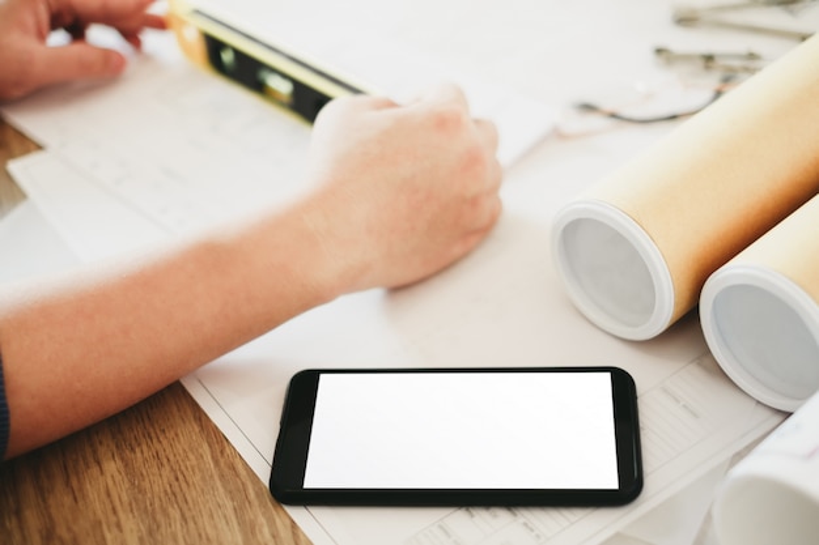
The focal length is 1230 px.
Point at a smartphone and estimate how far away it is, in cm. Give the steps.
Location: (458, 438)
Endpoints: (278, 441), (639, 435)
Apparent span = √((639 − 278)² + (441 − 435)²) = 361 px
Actual span ≈ 14.3 cm
Distance = focal length × actual span / apparent span = 1230 × 14.3 / 361 = 48.7 cm
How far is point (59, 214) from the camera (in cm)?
62.1
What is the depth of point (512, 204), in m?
0.60
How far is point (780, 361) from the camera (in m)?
0.49
